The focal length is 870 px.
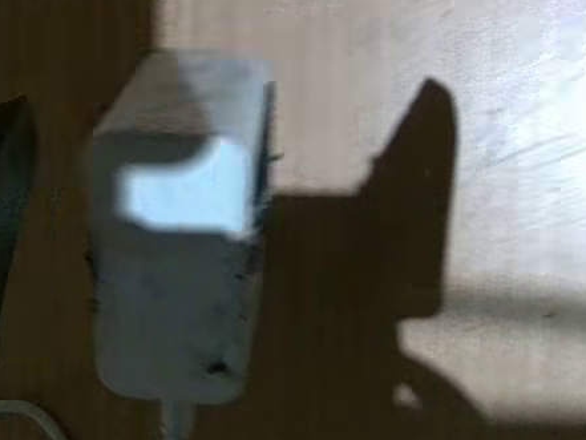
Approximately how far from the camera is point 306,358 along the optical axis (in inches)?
8.43

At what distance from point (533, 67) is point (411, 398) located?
0.277 ft

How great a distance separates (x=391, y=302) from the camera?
211mm

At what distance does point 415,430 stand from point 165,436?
0.062m

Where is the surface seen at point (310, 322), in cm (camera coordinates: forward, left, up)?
(21.3, -0.4, -2.5)

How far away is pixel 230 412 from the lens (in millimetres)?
217

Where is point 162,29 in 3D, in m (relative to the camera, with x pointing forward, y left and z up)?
(0.208, 0.032, 0.047)

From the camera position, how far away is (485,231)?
0.207 m

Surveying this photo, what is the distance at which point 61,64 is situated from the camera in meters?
0.211

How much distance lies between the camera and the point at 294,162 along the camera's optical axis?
20.9 centimetres

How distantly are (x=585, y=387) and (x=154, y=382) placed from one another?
105 millimetres

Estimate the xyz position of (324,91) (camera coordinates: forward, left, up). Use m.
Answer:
(0.206, -0.008, 0.031)

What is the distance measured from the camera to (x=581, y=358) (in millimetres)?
208

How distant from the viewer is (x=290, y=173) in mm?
209

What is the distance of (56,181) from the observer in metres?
0.212

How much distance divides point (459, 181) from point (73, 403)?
0.111 meters

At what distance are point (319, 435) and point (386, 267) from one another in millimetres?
45

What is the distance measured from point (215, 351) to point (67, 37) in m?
0.093
